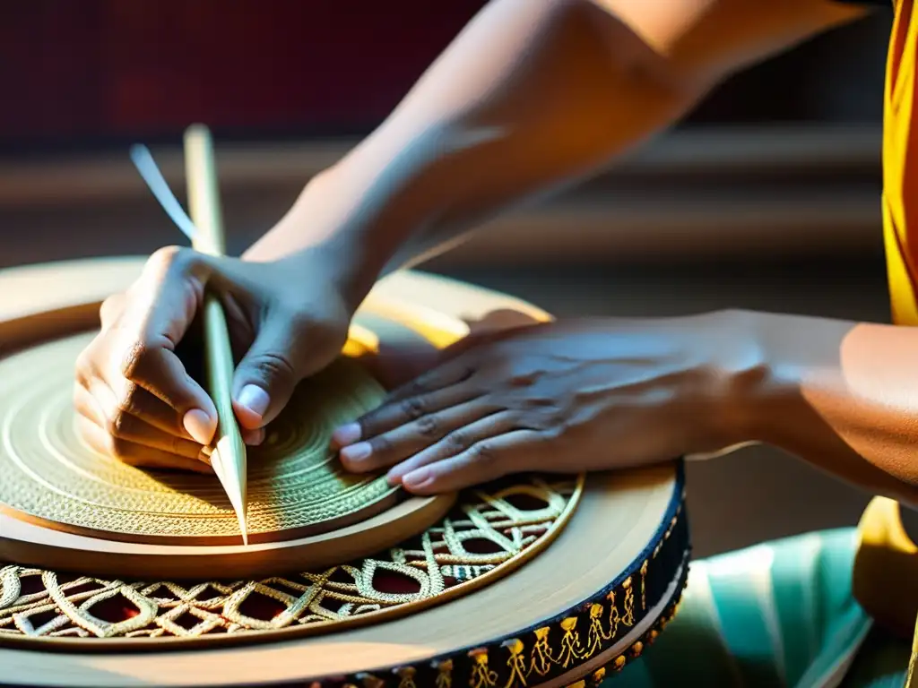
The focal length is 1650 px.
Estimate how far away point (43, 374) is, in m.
0.704
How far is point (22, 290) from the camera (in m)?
0.778
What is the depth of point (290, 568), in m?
0.585
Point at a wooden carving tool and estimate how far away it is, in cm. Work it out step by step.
Location: (218, 322)
Edge pixels: (195, 124), (246, 543)
Apparent span = √((246 - 195)² + (543 - 124)²) = 422 px
Physical span ≈ 16.5 cm
Distance from the camera = focal length × physical span / apparent span = 1650 × 16.5 / 422 = 64.5 cm
